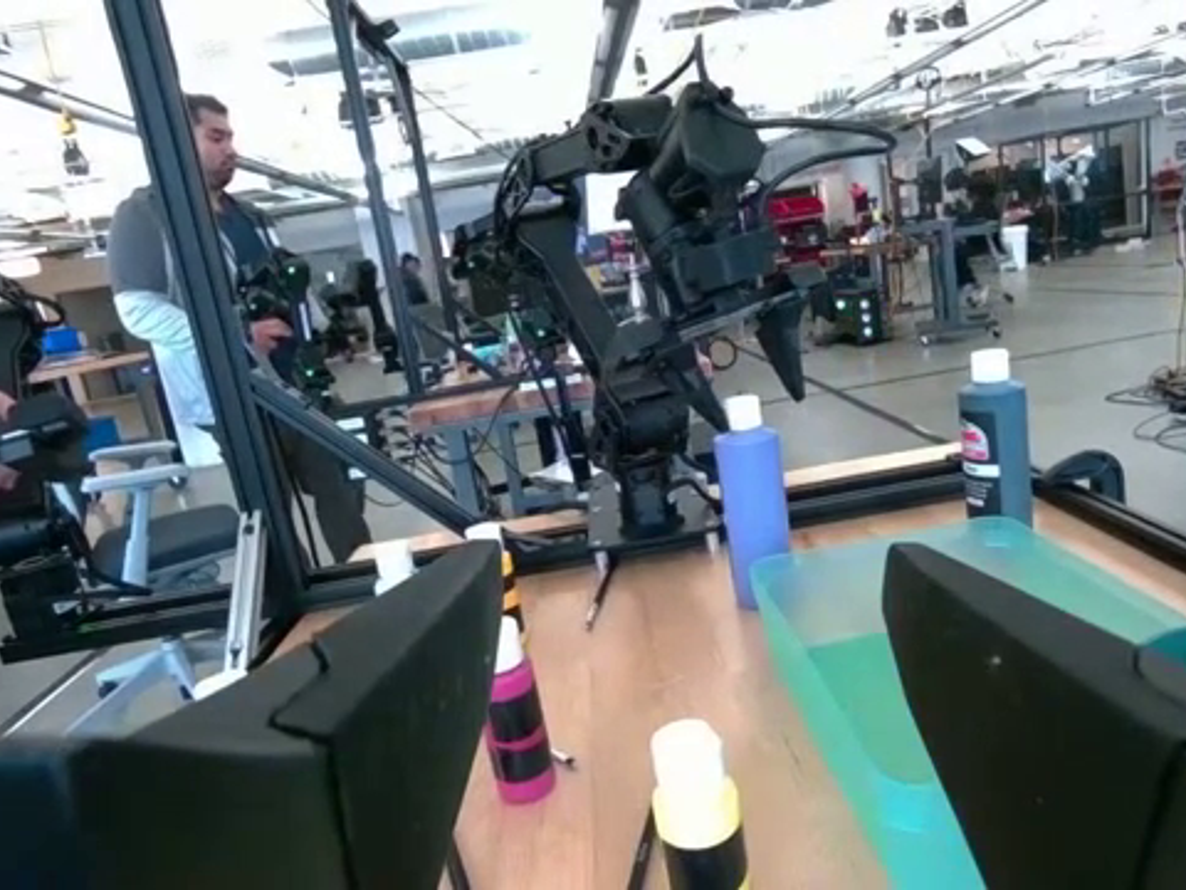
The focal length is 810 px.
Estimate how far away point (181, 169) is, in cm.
68.9
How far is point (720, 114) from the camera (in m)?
0.567
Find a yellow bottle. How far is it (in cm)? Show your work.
Pixel: (693, 794)
Edges: (653, 812), (736, 801)
Apparent size = √((736 - 653)² + (812 - 801)²) = 84 px
Real size ≈ 3.2 cm
Depth = focal length × real size / apparent size = 810 × 3.2 / 84 = 30.9 cm
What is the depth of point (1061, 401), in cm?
379.4
